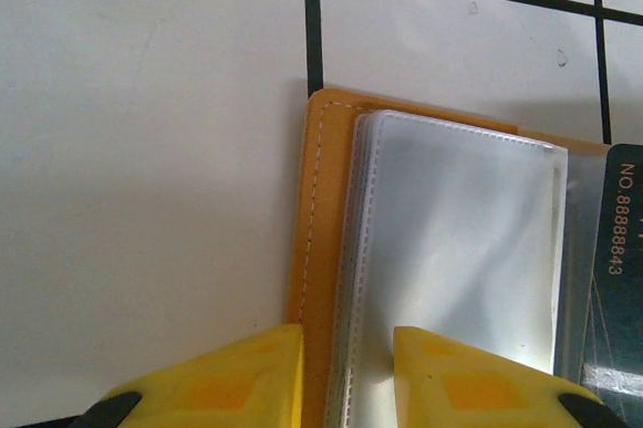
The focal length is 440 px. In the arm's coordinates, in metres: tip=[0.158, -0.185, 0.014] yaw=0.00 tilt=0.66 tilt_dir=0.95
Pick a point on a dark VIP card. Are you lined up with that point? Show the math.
Dark VIP card: at (641, 332)
Where the gripper would land if lowered straight down: (346, 347)
Error right in the picture: about 0.070 m
Error up in the picture: about 0.000 m
Picture right, in the arm's axes = (cos(yaw), sin(yaw)) = (cos(0.00), sin(0.00)) = (1.000, 0.000)
Picture up, in the arm's axes = (-sin(yaw), cos(yaw)) = (0.000, 1.000)
Move = error right * picture right + error up * picture up = 0.070 * (1.000, 0.000) + 0.000 * (0.000, 1.000) = (0.070, 0.000) m
New position = tip + move = (0.158, -0.185) + (0.070, 0.000) = (0.228, -0.185) m
Length of the move = sqrt(0.070^2 + 0.000^2) = 0.070 m
Lined up (within 0.02 m)? 0.070 >= 0.02, so no
